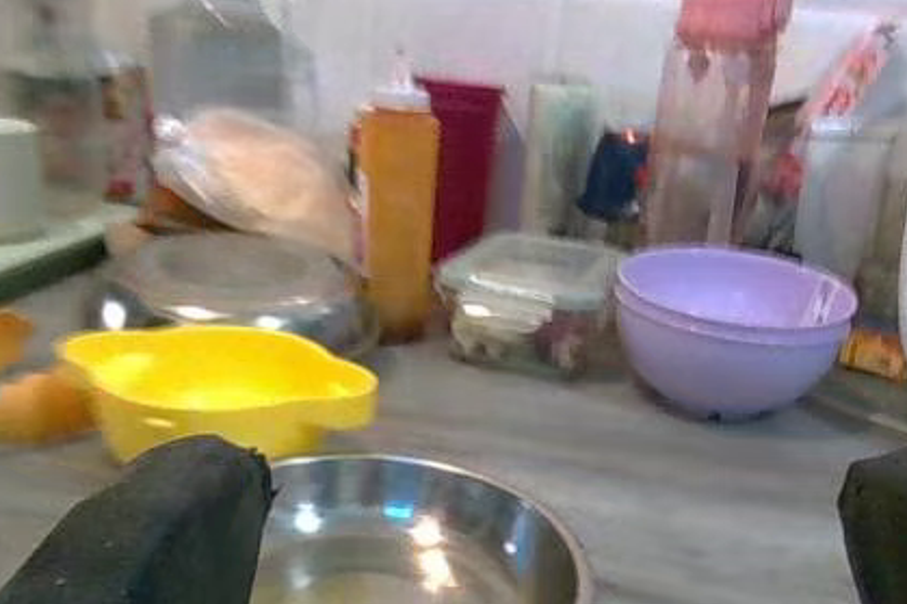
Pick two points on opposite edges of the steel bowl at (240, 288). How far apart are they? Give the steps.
Actual size ≈ 15.2 cm
Edges: (98, 272), (369, 304)
Apparent size = √((369 − 98)² + (304 − 272)²) = 273 px
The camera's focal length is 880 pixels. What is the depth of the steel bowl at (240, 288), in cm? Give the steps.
Depth = focal length × actual size / apparent size = 880 × 15.2 / 273 = 49.0 cm
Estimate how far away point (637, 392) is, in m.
0.53
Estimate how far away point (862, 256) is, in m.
0.66
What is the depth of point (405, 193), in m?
0.55
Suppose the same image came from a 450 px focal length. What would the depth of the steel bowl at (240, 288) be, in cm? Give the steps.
Depth = focal length × actual size / apparent size = 450 × 15.2 / 273 = 25.1 cm
